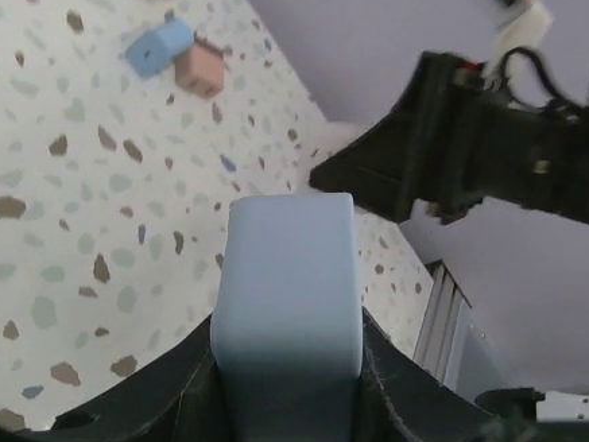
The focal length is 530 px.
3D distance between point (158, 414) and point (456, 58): 10.4 inches
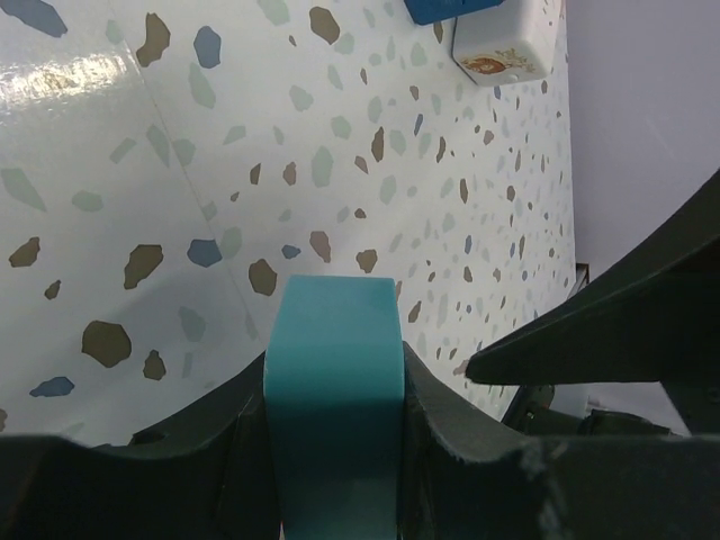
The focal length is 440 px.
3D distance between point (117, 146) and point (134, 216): 1.0 inches
